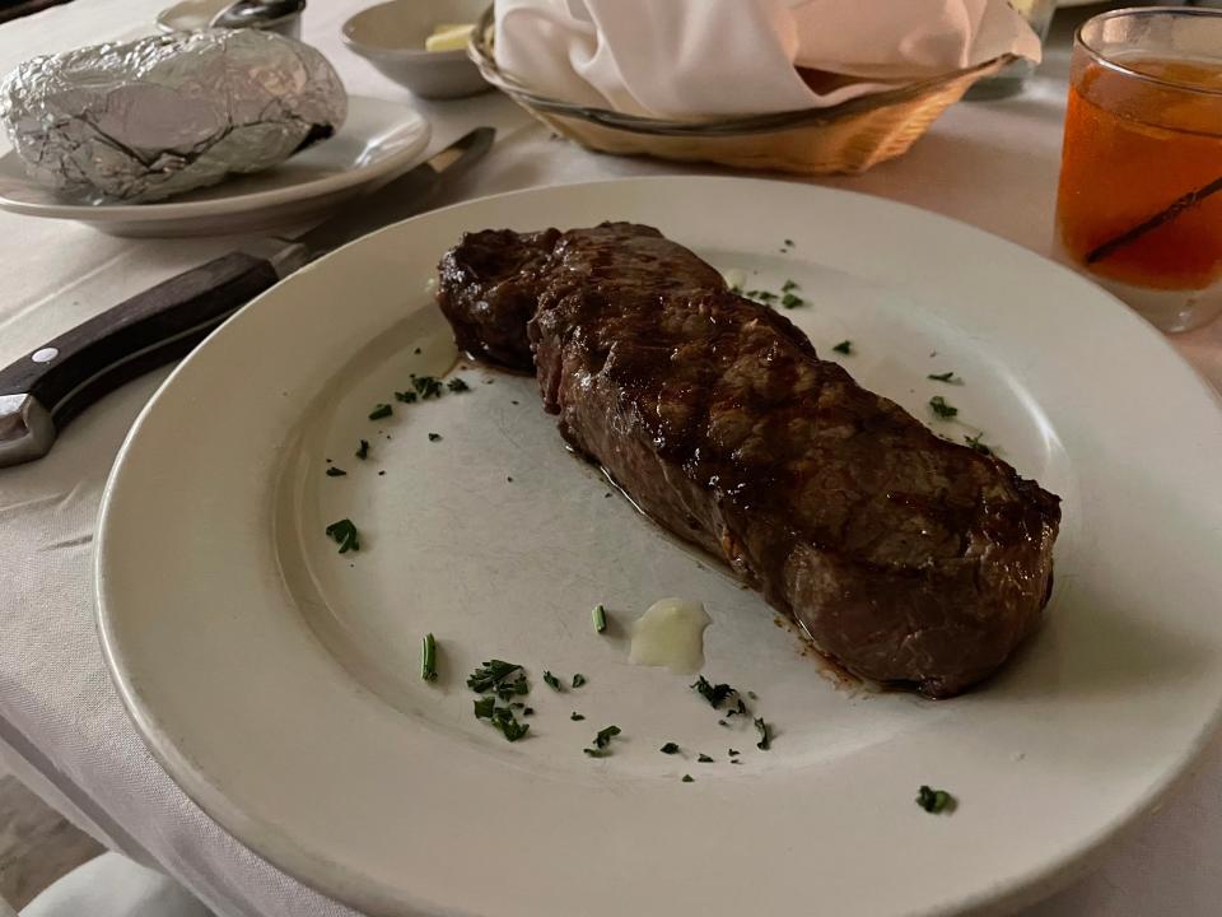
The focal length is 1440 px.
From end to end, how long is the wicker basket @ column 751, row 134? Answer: 221 mm
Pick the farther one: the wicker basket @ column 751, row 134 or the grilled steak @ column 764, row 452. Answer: The wicker basket
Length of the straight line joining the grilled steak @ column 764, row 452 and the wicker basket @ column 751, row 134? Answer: 229 mm
